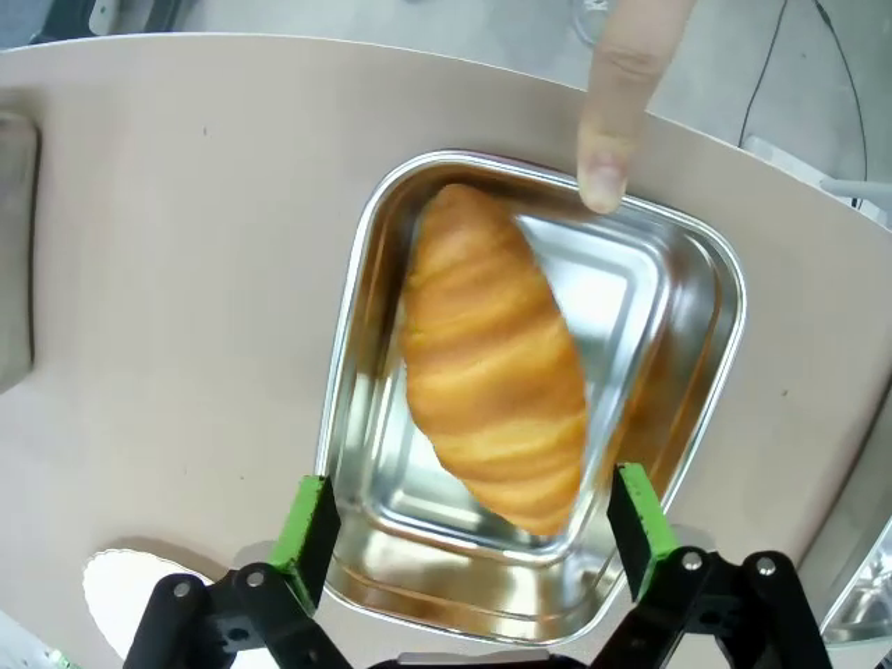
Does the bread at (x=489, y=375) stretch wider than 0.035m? Yes.
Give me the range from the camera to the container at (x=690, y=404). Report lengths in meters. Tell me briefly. The camera is separated from the container at (x=690, y=404) by 0.164m.
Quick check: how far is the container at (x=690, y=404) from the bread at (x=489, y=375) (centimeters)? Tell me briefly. Going straight from the container at (x=690, y=404) to the bread at (x=489, y=375) covers 7.3cm.
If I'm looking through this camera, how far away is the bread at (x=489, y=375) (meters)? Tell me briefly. The distance between the lens and the bread at (x=489, y=375) is 0.166m.
